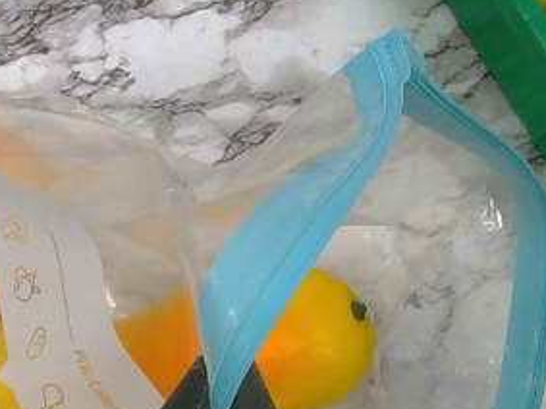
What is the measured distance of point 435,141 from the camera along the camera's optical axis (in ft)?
1.215

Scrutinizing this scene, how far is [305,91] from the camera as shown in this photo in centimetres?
36.8

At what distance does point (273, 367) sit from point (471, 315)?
14.0 centimetres

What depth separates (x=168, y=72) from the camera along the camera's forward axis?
362 millimetres

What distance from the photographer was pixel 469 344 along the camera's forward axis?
345 mm

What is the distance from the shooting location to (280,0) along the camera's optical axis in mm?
380

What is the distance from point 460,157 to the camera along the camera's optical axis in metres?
0.370

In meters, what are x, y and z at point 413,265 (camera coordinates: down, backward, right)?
(0.029, -0.352, 0.065)

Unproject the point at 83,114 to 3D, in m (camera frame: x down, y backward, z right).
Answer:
(-0.040, -0.347, -0.086)

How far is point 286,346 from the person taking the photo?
0.243m

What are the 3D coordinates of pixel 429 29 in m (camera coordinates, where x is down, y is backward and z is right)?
(-0.086, -0.388, 0.078)

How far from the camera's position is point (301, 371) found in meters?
0.245

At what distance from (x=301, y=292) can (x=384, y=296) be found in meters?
0.104

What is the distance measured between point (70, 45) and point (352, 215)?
153mm

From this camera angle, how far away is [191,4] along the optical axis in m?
0.373
